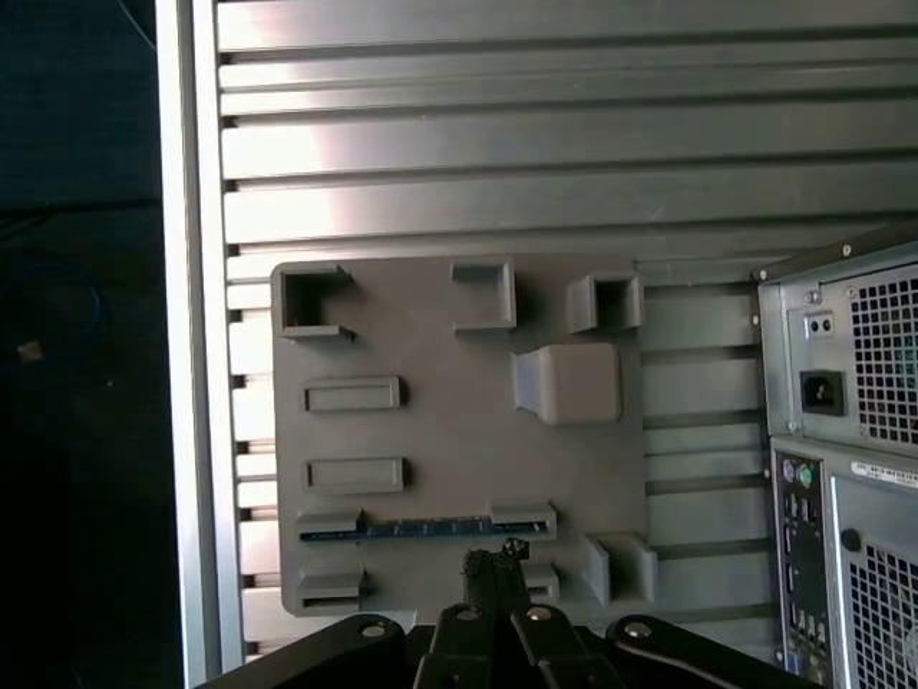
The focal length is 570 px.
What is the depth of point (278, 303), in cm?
30.0
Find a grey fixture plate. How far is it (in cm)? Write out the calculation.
Pixel: (479, 458)
Edge pixels: (277, 448), (641, 436)
Size in pixels = √((641 - 277)² + (448 - 436)²) = 364 px
Physical size ≈ 21.6 cm
Depth = focal length × physical size / size in pixels = 570 × 21.6 / 364 = 33.8 cm
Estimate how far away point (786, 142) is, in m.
0.352
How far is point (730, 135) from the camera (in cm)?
35.2
